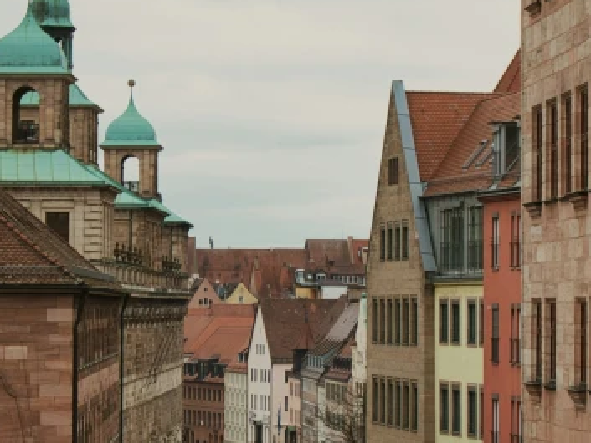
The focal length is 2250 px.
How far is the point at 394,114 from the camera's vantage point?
3110 inches

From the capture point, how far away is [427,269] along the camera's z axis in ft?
248

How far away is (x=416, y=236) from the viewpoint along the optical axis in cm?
7629

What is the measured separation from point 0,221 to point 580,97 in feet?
73.9

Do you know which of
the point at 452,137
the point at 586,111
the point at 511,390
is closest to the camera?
the point at 586,111

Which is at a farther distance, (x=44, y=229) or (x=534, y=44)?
(x=44, y=229)

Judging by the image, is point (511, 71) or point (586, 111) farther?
point (511, 71)

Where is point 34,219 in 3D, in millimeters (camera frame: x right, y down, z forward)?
(-8711, -54, 75384)

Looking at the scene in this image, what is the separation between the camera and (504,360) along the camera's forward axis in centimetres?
6594

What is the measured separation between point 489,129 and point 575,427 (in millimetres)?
29830

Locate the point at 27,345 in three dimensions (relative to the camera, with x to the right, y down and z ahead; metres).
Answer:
(-7.31, 3.38, 61.61)

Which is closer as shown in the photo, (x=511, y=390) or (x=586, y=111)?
(x=586, y=111)

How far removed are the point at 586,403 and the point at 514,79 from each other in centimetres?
3574

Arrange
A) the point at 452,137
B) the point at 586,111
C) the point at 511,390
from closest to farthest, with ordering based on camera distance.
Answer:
the point at 586,111, the point at 511,390, the point at 452,137

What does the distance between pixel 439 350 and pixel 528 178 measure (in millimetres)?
26014

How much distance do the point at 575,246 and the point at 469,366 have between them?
2662 cm

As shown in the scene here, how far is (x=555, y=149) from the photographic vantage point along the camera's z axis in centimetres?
4659

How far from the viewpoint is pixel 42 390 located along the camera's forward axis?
6180 centimetres

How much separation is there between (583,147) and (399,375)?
3640cm

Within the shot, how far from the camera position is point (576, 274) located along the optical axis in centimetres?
4424

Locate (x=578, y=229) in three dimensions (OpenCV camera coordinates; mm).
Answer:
(5556, 164, 44091)

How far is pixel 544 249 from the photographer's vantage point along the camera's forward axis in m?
47.4

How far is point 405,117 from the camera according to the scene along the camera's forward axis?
78.5 metres
